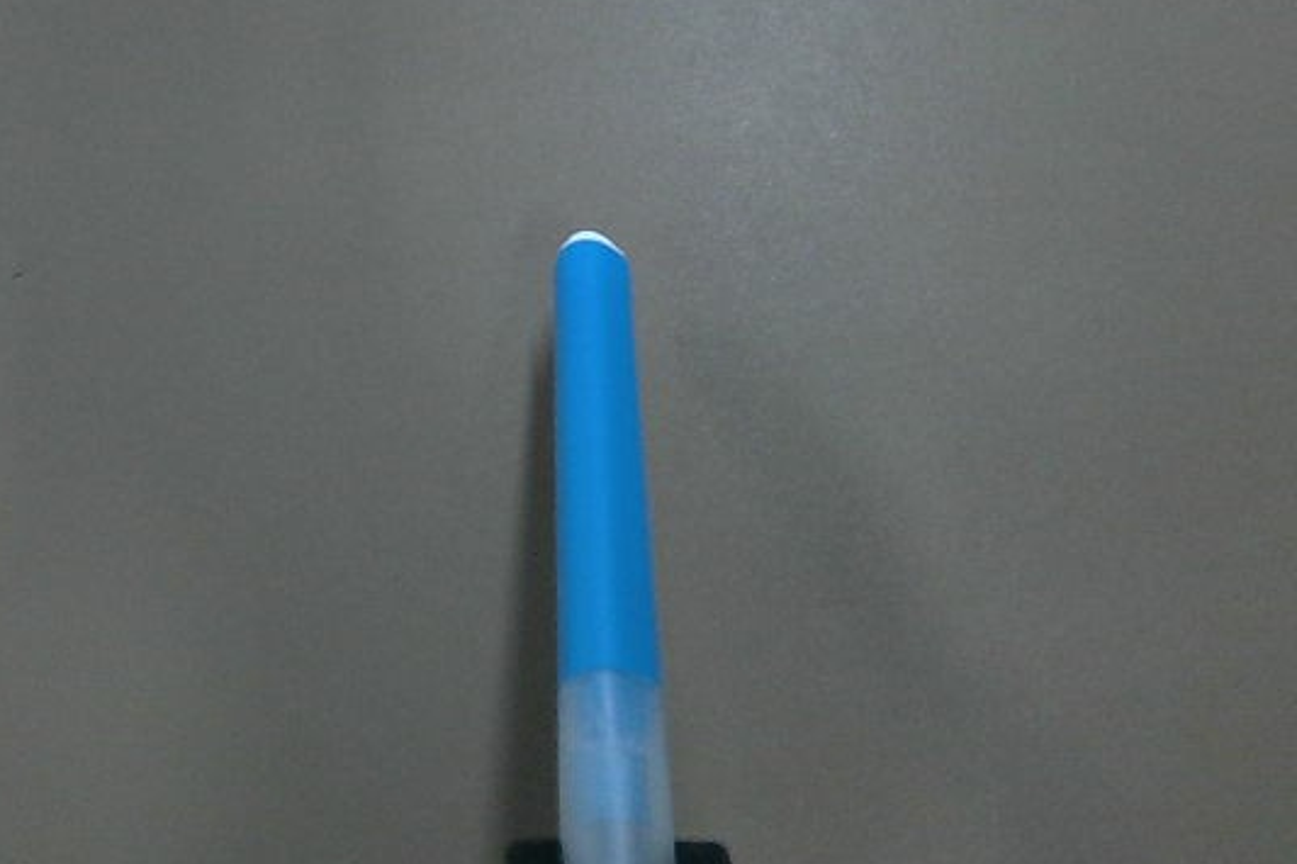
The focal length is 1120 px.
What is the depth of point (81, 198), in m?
0.252
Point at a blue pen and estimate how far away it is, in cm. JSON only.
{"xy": [619, 833], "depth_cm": 14.3}
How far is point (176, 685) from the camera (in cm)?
22.0
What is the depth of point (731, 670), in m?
0.217
